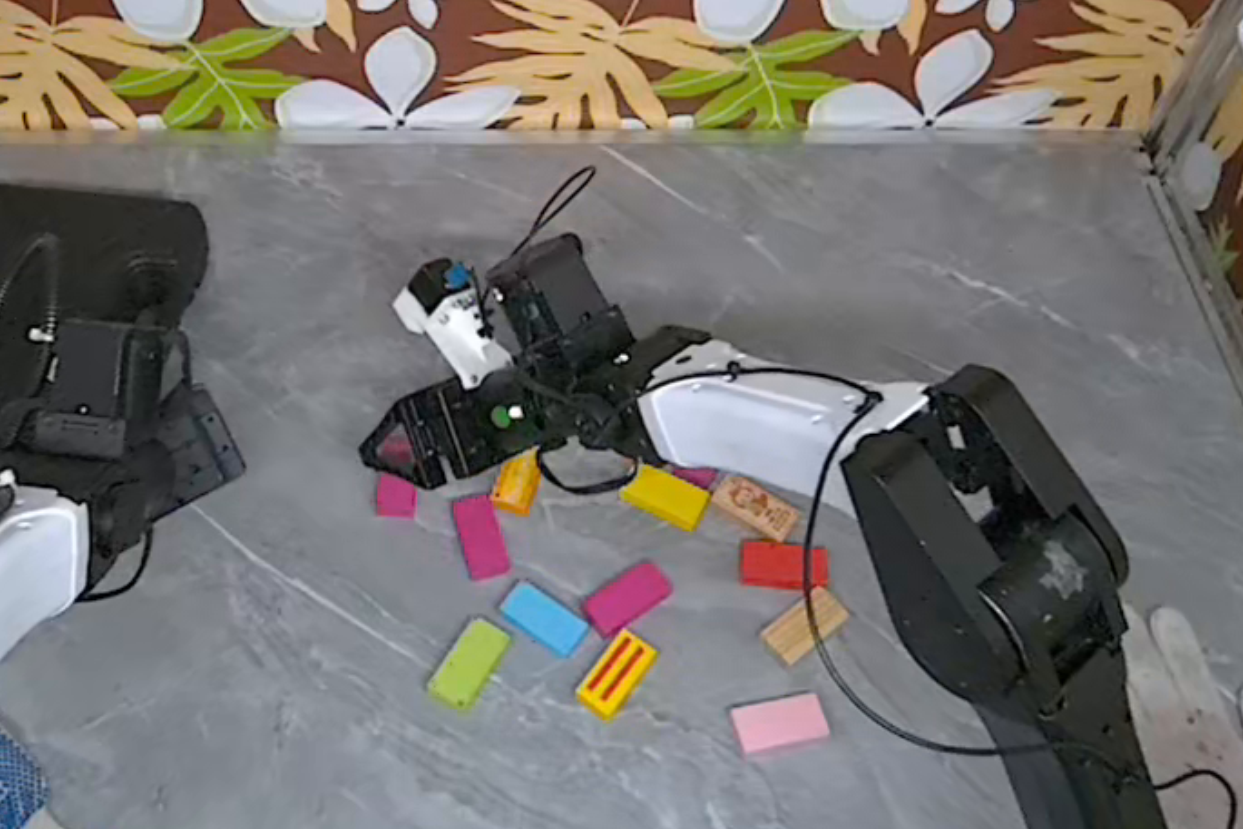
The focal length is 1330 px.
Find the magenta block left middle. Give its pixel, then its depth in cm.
(478, 526), 98.2 cm
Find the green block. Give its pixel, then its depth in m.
(458, 679), 0.902 m
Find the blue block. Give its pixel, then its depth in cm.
(554, 624), 92.2 cm
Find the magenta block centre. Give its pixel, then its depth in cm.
(630, 595), 94.9 cm
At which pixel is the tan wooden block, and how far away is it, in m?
(790, 635), 0.921 m
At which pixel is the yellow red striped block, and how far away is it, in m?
(619, 672), 0.901 m
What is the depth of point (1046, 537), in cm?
59.8
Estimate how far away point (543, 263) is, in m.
0.828
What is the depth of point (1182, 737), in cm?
88.1
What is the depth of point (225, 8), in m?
1.156
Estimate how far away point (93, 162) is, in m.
1.245
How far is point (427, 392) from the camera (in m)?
0.899
